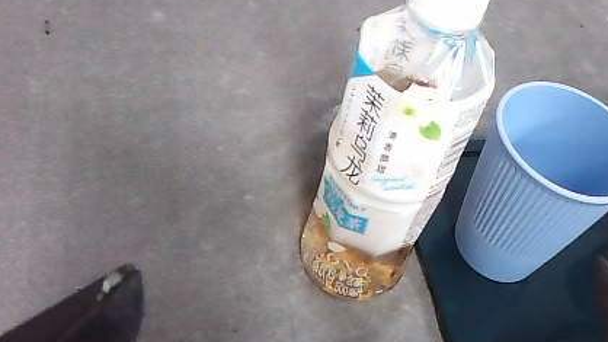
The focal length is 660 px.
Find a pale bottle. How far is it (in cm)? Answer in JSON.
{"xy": [403, 137], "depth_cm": 27.8}
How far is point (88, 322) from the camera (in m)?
0.102
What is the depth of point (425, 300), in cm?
39.2
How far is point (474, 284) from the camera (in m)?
0.401
